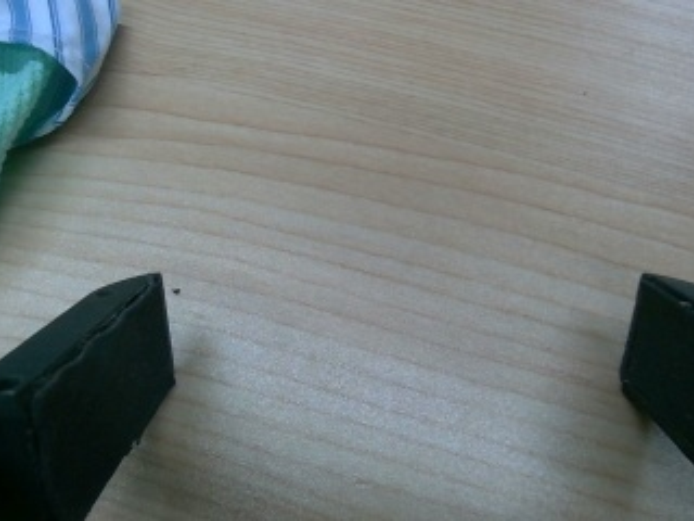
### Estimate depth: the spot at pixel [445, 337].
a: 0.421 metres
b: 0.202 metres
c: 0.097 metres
c

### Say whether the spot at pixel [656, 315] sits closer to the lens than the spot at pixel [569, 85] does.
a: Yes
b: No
a

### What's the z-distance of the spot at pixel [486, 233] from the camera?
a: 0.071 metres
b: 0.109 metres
b

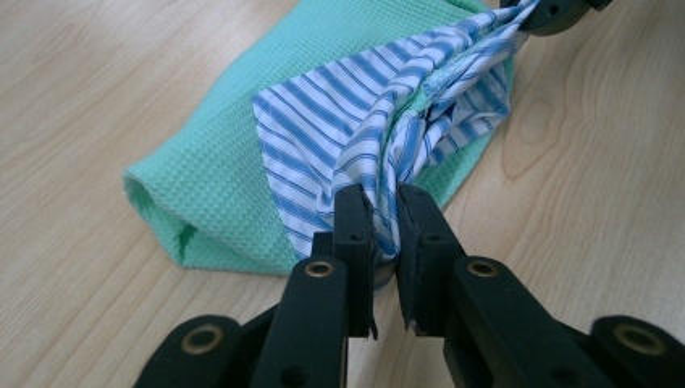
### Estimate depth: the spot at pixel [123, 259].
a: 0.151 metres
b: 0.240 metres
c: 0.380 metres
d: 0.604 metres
a

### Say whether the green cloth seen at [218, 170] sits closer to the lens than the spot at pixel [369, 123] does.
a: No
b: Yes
a

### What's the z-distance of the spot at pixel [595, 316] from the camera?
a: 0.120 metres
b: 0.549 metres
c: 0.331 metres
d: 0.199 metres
a

